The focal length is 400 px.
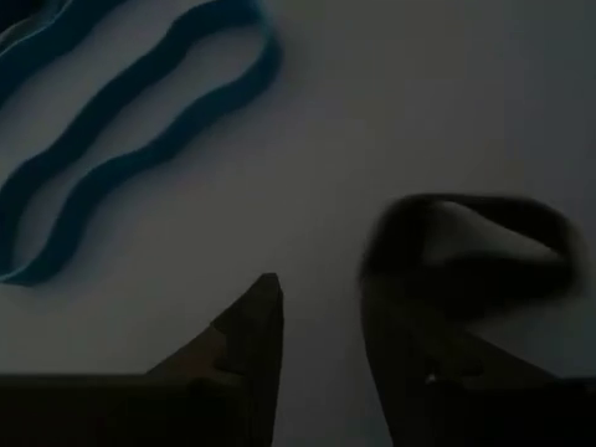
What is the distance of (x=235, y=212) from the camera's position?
0.145 meters

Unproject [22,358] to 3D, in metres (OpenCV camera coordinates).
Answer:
(-0.108, 0.053, 0.153)

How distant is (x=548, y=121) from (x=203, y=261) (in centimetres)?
12.1

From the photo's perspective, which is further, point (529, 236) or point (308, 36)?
point (308, 36)

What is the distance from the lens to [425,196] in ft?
0.419

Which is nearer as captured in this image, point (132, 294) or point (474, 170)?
point (474, 170)

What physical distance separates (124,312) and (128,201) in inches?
1.74

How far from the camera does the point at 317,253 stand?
0.434 ft

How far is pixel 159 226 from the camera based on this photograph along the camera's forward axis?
0.502 feet

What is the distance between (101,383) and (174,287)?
0.368ft

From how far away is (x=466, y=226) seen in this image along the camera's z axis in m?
0.122

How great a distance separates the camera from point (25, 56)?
0.640ft

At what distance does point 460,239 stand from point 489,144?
0.105 ft

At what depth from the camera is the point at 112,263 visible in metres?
0.154

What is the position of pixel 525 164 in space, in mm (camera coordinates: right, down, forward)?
(69, -18, 122)

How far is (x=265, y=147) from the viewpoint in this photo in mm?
150

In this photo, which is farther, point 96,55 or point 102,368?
point 96,55

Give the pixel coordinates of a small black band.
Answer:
(472, 246)
